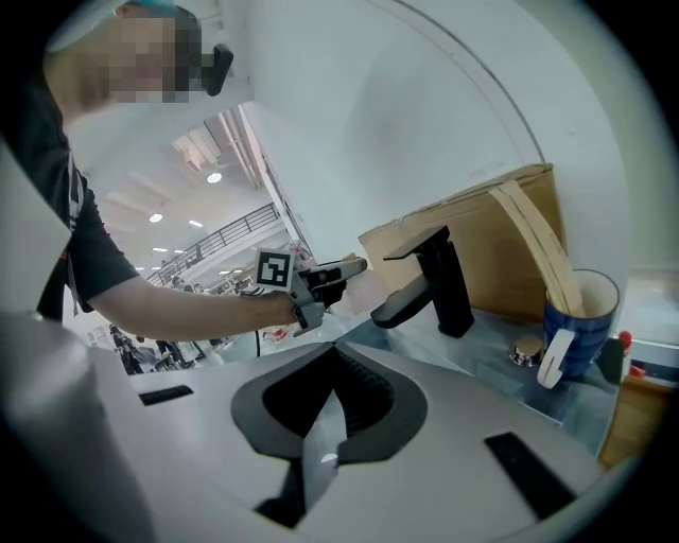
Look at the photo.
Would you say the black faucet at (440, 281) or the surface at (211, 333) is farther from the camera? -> The surface at (211, 333).
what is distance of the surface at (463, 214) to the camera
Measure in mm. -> Approximately 214 mm.
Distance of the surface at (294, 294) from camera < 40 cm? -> Yes
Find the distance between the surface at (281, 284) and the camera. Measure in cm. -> The surface at (281, 284) sits about 24.4 cm away.
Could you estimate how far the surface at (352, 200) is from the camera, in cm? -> Close to 60.6 cm.
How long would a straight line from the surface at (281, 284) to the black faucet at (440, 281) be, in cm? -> It comes to 23.4 cm.
